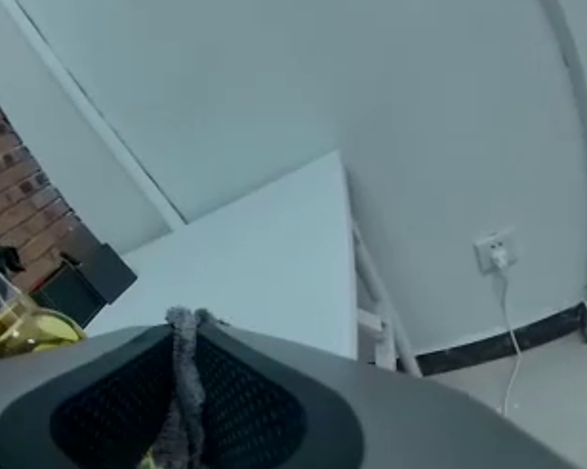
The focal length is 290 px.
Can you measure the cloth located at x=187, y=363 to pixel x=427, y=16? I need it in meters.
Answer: Looks like 0.506 m.
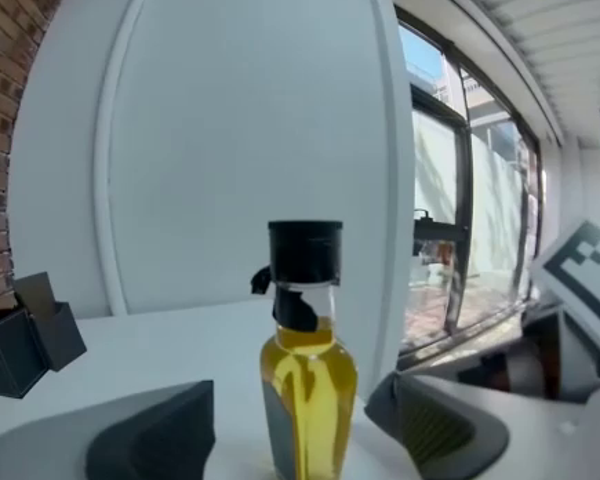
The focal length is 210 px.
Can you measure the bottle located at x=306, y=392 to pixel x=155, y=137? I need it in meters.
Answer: Looks like 0.637 m.
